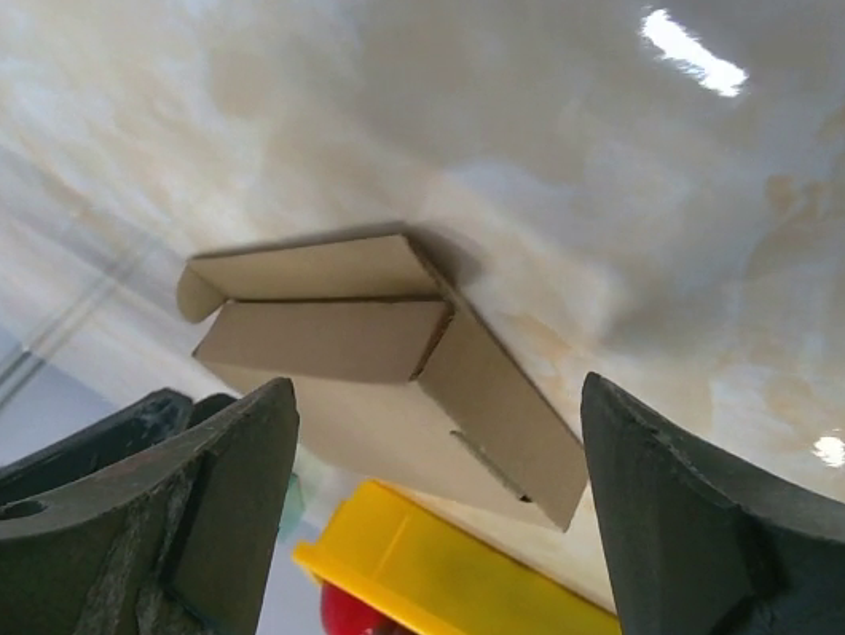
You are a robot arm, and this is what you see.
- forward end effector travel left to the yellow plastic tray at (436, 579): 28 mm
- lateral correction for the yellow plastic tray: 8 mm to the left
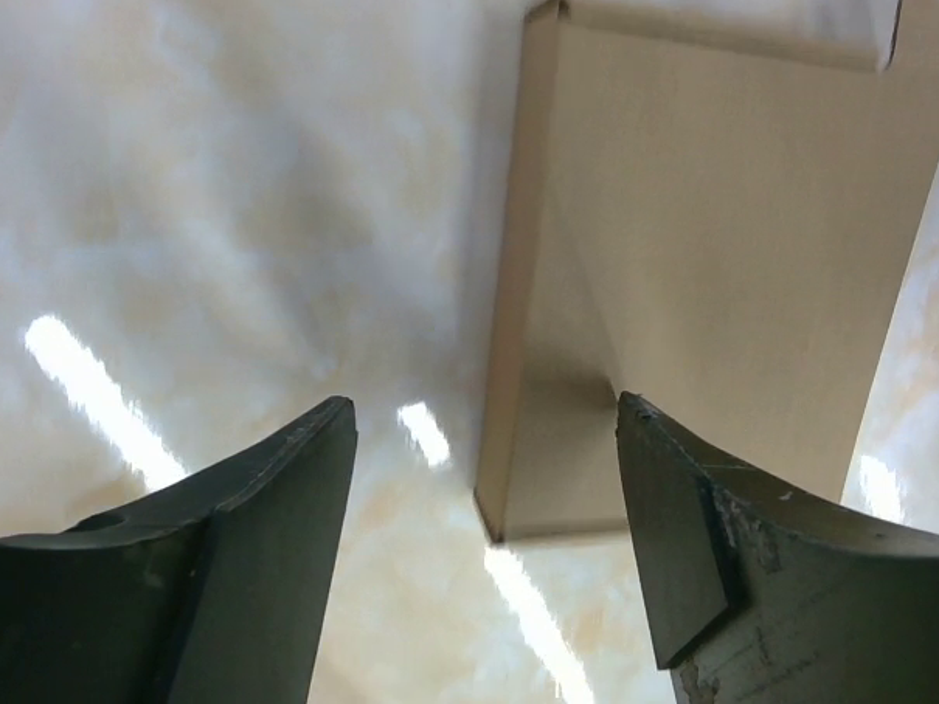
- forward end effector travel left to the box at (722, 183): 36 mm
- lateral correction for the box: 55 mm to the right
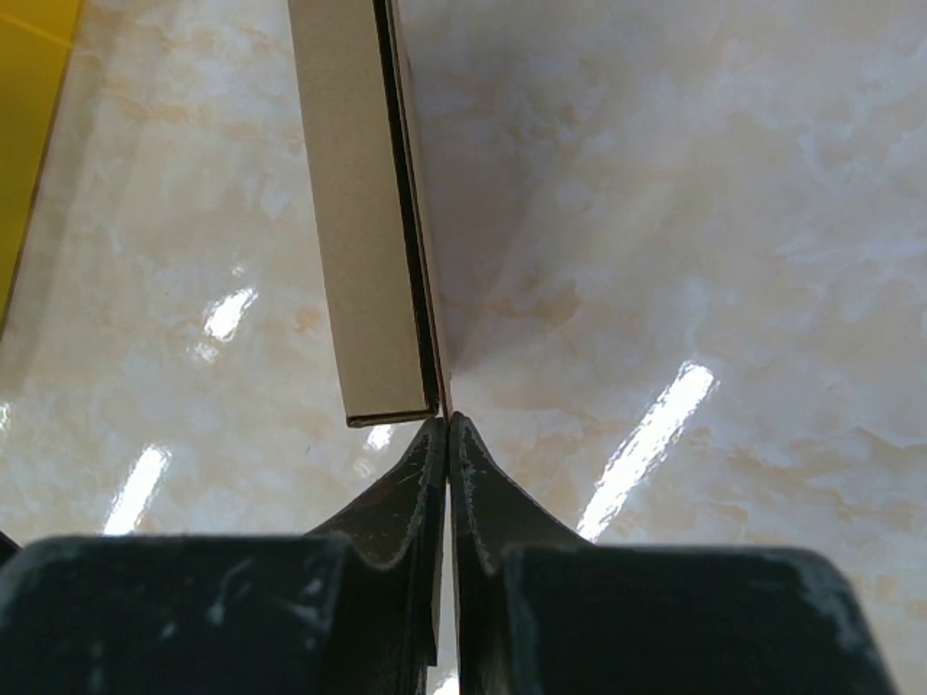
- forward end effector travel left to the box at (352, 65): 77 mm
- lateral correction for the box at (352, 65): 26 mm to the left
